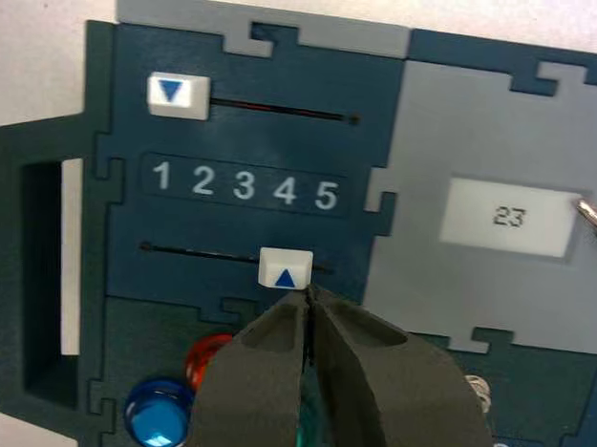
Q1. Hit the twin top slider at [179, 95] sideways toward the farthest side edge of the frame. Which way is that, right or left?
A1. Right.

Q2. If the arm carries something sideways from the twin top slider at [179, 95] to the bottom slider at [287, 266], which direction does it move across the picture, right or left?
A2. Right.

